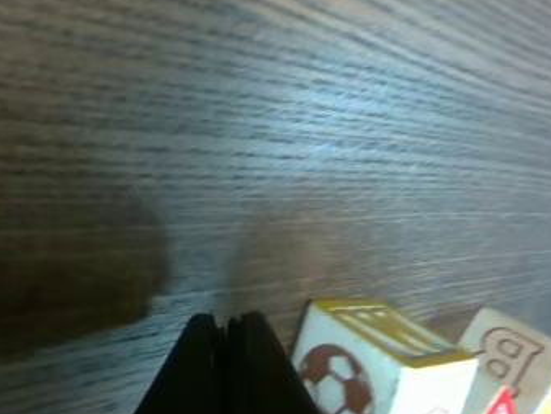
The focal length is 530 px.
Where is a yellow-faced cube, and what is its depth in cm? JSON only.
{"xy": [388, 375], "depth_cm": 10.5}
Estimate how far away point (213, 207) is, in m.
0.103
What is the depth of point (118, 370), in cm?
10.0
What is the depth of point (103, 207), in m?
0.090
